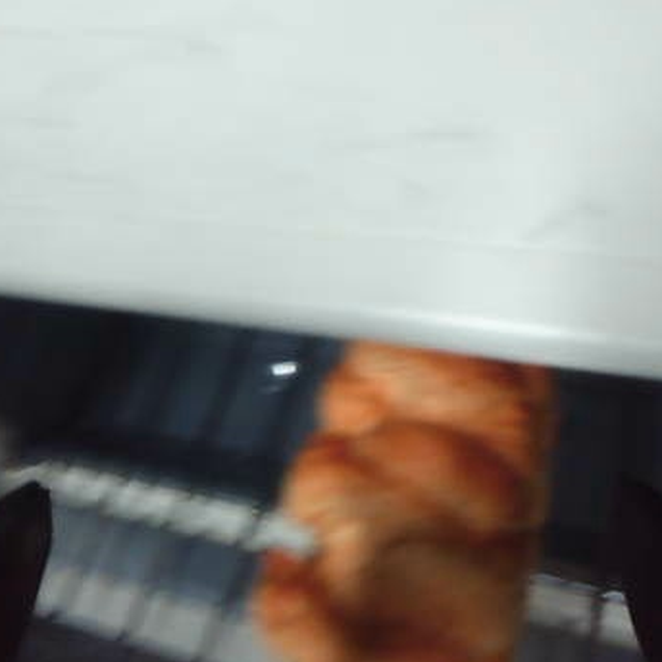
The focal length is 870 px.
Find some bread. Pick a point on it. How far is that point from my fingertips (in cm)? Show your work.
Where the fingertips would meet: at (335, 507), depth ≈ 12.3 cm
Bread: at (412, 516), depth ≈ 17.4 cm
Ahead = object depth - fingertip depth = 17.4 - 12.3 = 5.1 cm
Right of the fingertips ≈ 1.6 cm
Down from the fingertips ≈ 1.4 cm
Straight-line distance = √(ahead² + right² + down²) = √(5.1² + 1.6² + 1.4²) = 5.5 cm
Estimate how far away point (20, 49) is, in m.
0.17
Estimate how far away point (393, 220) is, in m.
0.12
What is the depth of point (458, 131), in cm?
12.0
